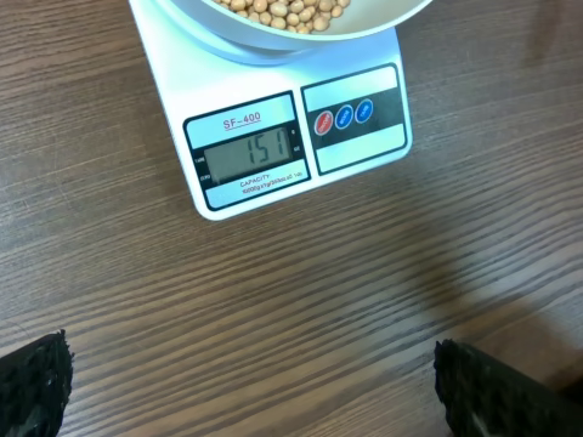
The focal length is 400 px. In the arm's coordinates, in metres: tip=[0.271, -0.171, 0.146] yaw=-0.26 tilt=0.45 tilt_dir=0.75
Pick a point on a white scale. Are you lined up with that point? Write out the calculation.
White scale: pixel (290, 125)
Spot straight below the gripper: (199, 253)
Gap right in the image ≈ 0.052 m
Gap up in the image ≈ 0.079 m
Image right, in the arm's axes = (cos(yaw), sin(yaw)) = (cos(-0.26), sin(-0.26)) = (0.966, -0.257)
Image up, in the arm's axes = (-sin(yaw), cos(yaw)) = (0.257, 0.966)
Move = gap right × image right + gap up × image up = 0.052 × (0.966, -0.257) + 0.079 × (0.257, 0.966) = (0.071, 0.063) m
New position = tip + move = (0.271, -0.171) + (0.071, 0.063) = (0.342, -0.108) m
Length of the move = √(0.071² + 0.063²) = 0.095 m
Lined up (within 0.02 m)? 0.095 ≥ 0.02, so no
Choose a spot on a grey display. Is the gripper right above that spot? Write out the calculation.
Grey display: pixel (250, 153)
Spot straight below the gripper: (199, 253)
Gap right in the image ≈ 0.029 m
Gap up in the image ≈ 0.062 m
Image right, in the arm's axes = (cos(yaw), sin(yaw)) = (cos(-0.26), sin(-0.26)) = (0.966, -0.257)
Image up, in the arm's axes = (-sin(yaw), cos(yaw)) = (0.257, 0.966)
Move = gap right × image right + gap up × image up = 0.029 × (0.966, -0.257) + 0.062 × (0.257, 0.966) = (0.044, 0.052) m
New position = tip + move = (0.271, -0.171) + (0.044, 0.052) = (0.315, -0.119) m
Length of the move = √(0.044² + 0.052²) = 0.068 m
Lined up (within 0.02 m)? 0.068 ≥ 0.02, so no
